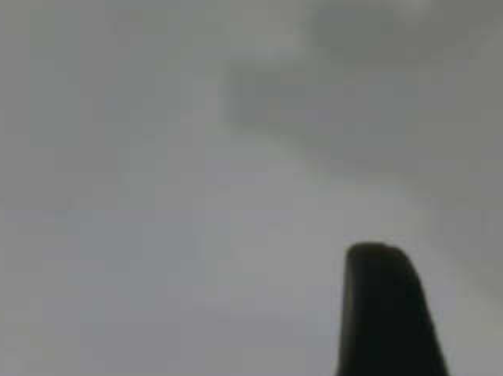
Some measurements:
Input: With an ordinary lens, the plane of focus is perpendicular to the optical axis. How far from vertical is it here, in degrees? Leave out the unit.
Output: 65
